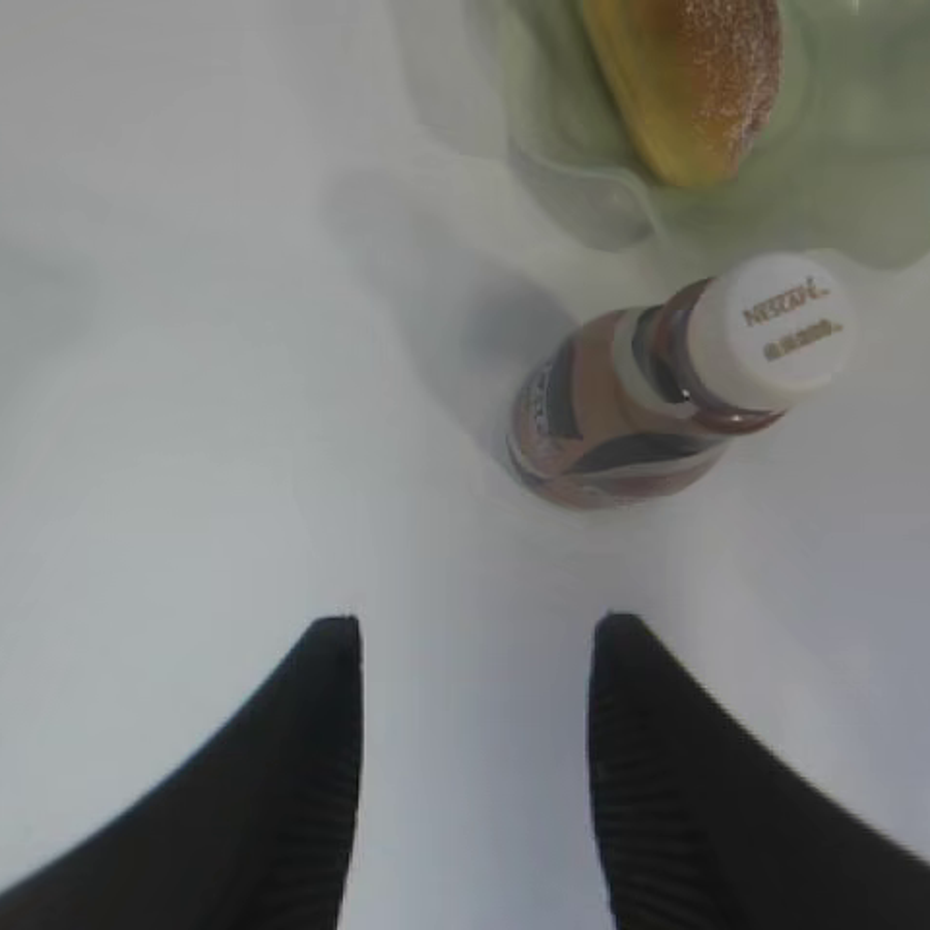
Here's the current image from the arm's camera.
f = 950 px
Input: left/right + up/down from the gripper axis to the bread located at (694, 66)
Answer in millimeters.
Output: Right 75 mm and up 72 mm
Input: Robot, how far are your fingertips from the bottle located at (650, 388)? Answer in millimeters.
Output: 130 mm
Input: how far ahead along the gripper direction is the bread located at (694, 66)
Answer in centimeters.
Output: 24.5 cm
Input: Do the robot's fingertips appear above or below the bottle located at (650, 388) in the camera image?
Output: Below
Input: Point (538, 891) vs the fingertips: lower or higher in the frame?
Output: Lower
